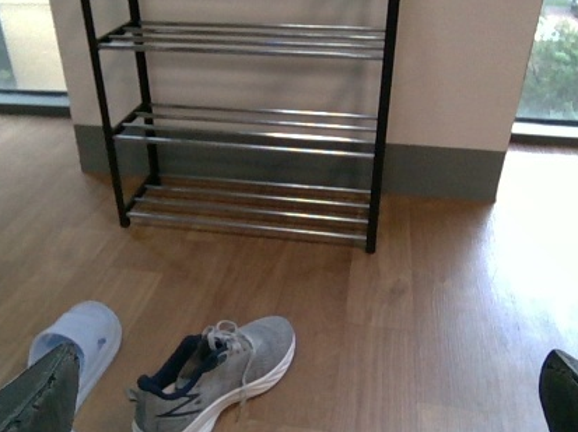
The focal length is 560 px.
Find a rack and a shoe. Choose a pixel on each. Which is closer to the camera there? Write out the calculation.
Rack: pixel (272, 207), depth ≈ 115.3 cm
Shoe: pixel (223, 365), depth ≈ 68.4 cm
Compare the depths: 68.4 < 115.3
Closer to the camera: shoe
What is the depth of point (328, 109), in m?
1.10
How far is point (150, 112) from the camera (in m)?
1.18
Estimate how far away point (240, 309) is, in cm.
88.4
